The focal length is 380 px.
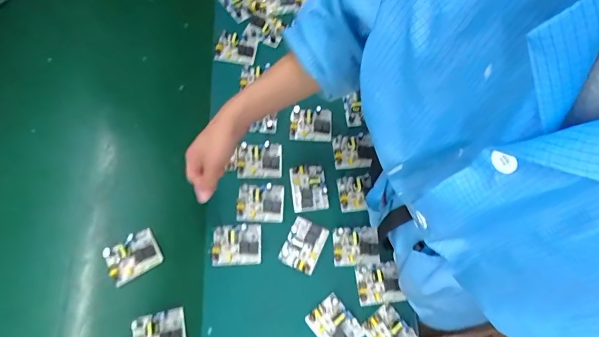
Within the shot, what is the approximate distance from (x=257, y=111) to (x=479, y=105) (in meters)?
0.290

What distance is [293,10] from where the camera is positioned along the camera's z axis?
846 mm

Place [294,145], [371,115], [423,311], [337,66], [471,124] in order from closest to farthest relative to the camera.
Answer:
[471,124], [371,115], [337,66], [423,311], [294,145]

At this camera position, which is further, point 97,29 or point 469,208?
point 97,29

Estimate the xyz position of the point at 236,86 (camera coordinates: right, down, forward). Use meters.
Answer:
(-0.135, -0.180, 0.832)

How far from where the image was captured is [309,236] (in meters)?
0.662

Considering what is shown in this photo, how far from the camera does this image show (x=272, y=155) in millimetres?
724

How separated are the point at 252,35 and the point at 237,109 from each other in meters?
0.389

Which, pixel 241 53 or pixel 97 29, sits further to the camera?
pixel 97 29

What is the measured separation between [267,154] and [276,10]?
34.9 cm

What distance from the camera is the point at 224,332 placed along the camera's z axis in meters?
0.700

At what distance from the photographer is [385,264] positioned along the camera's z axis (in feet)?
2.138

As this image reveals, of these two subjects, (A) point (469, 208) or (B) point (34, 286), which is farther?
(B) point (34, 286)

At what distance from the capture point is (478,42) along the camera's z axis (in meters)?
0.256

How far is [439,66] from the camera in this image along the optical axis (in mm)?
275

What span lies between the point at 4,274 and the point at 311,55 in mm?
757

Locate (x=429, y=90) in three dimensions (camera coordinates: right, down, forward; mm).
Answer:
(105, -62, 297)

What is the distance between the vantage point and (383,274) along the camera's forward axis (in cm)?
65.0

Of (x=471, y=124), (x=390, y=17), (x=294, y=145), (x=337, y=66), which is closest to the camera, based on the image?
(x=390, y=17)

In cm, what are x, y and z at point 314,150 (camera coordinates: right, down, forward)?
(3.1, -3.5, 74.1)

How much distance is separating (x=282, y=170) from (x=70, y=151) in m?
0.544

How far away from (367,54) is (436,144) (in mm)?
107

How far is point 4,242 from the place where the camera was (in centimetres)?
79.4
